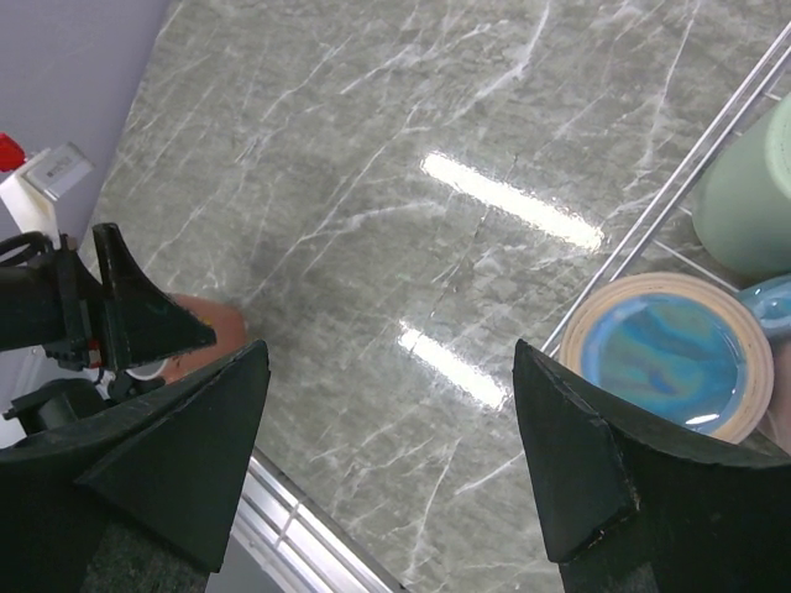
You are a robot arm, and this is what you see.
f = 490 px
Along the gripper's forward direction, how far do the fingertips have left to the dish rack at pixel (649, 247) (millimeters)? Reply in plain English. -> Depth-wise, along the approach, the dish rack at pixel (649, 247) lies in front of the fingers by 173 mm.
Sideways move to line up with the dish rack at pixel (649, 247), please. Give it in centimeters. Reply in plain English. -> The arm's lateral step to align the jaws with the dish rack at pixel (649, 247) is 18.3 cm right.
